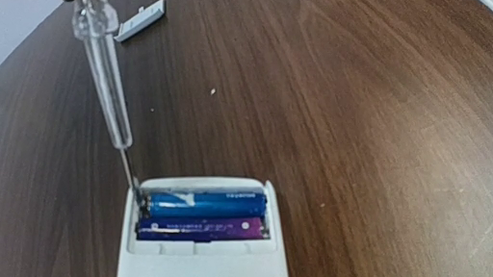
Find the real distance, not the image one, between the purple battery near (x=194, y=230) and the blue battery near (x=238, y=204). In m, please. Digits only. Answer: 0.019
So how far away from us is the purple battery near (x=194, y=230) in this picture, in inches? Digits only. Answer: 4.2
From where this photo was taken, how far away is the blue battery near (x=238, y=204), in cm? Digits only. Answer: 11.3
